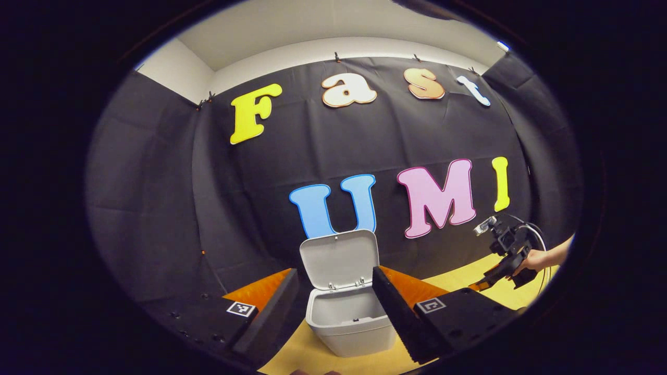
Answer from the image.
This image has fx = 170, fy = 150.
[INFO] depth at pixel x=376, y=211: 62 cm
[INFO] range to pixel x=211, y=267: 57 cm
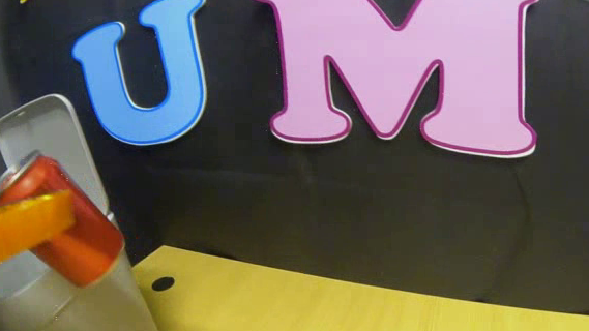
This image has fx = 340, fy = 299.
[INFO] depth at pixel x=458, y=318: 49 cm
[INFO] range to pixel x=172, y=208: 71 cm
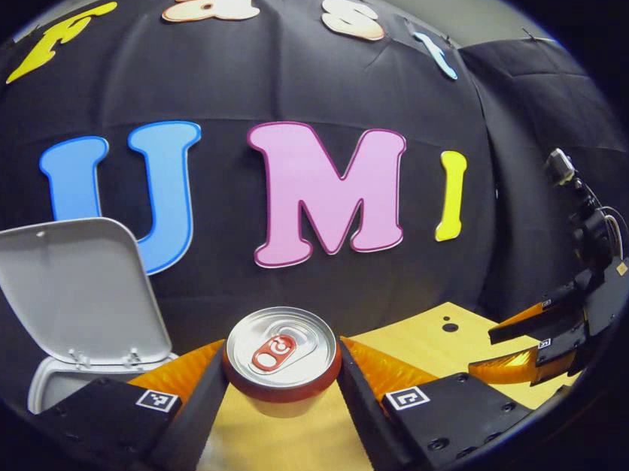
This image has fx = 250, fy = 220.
[INFO] depth at pixel x=298, y=301: 53 cm
[INFO] range to pixel x=488, y=244: 81 cm
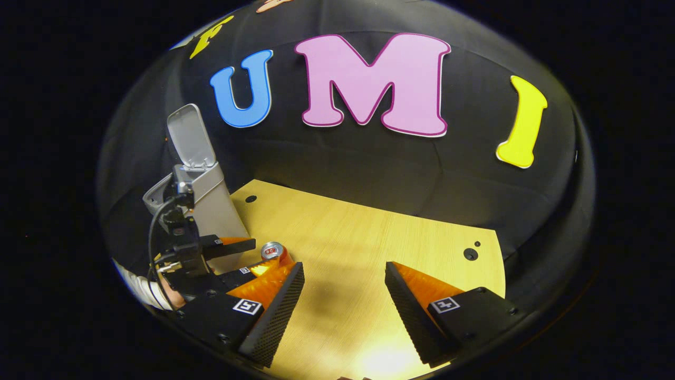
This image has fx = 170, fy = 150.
[INFO] depth at pixel x=419, y=87: 26 cm
[INFO] range to pixel x=402, y=293: 9 cm
